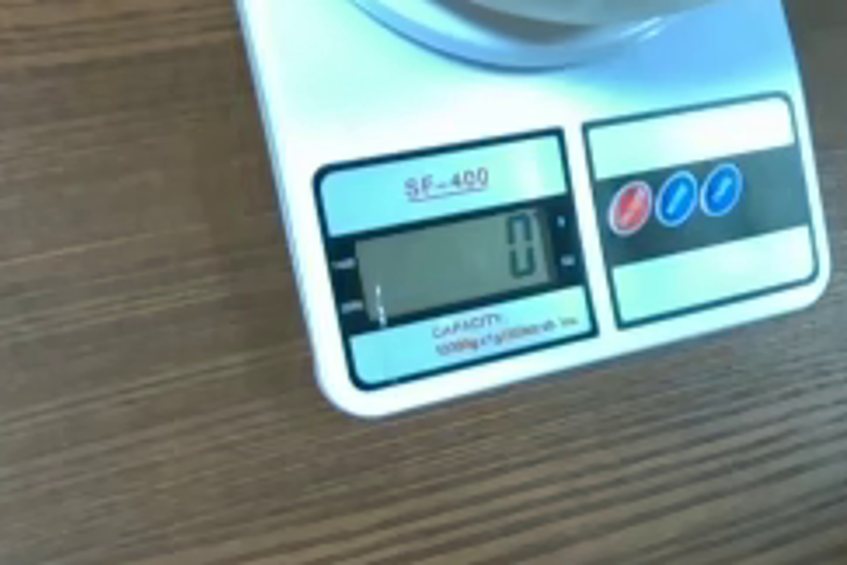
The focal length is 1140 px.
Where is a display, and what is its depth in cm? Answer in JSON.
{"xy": [482, 256], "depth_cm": 28.6}
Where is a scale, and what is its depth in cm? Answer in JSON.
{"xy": [552, 176], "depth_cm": 29.3}
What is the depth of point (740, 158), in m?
0.315
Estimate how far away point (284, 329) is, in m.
0.285
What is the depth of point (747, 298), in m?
0.316
